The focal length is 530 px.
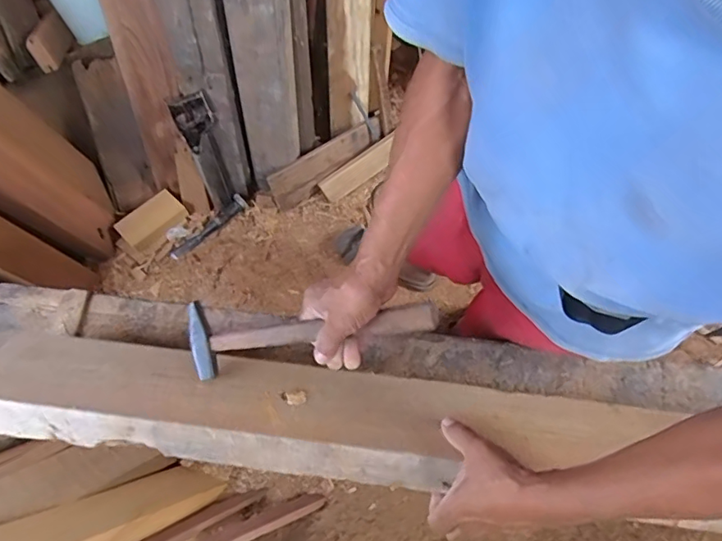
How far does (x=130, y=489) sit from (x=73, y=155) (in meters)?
0.783

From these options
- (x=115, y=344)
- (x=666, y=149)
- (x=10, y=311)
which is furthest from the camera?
(x=10, y=311)

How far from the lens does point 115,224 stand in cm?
132.5

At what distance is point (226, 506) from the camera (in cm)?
101.0

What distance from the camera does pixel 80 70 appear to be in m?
1.226

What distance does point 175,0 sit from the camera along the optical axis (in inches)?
39.74

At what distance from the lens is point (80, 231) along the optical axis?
1.245 meters

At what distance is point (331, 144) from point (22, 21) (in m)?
0.769

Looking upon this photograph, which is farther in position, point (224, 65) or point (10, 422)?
point (224, 65)

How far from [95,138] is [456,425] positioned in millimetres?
1177

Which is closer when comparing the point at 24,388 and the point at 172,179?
the point at 24,388

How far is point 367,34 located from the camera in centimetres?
123.9

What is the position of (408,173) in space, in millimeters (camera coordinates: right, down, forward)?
(45, -93, 501)

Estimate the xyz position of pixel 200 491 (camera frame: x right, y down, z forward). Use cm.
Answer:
(-31.2, 43.0, 102.4)

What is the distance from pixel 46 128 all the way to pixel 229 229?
0.464 meters

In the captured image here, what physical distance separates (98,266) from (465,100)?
1.100m

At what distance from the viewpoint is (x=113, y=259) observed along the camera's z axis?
4.184 feet

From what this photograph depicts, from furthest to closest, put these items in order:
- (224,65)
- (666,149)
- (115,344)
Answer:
(224,65) > (115,344) > (666,149)

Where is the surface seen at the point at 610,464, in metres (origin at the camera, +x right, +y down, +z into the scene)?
(0.212, 0.165, 0.448)

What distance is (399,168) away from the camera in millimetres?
498

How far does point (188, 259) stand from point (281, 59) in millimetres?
543

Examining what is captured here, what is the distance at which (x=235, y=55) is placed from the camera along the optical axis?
1.092 m

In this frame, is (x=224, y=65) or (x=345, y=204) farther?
(x=345, y=204)
